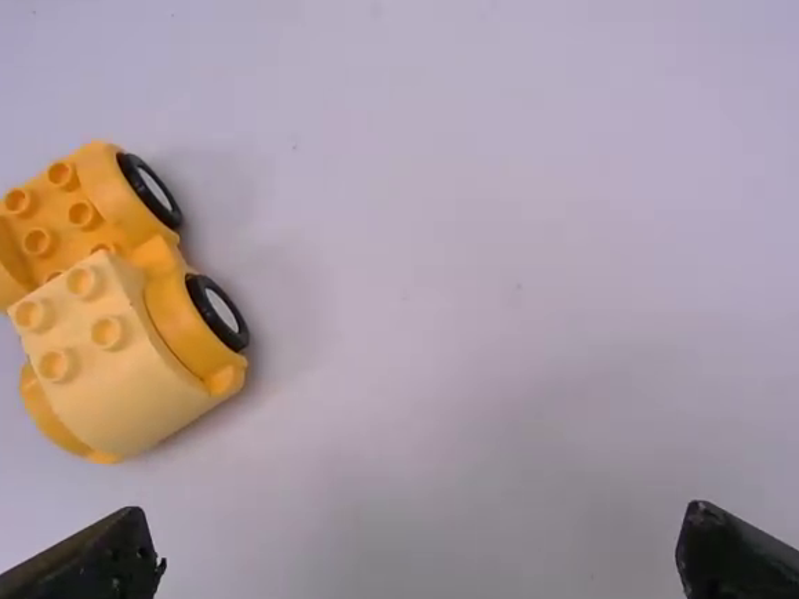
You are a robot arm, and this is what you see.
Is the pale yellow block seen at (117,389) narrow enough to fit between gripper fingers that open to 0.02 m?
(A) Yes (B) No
(B)
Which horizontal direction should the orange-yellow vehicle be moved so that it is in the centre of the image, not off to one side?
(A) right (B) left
(A)
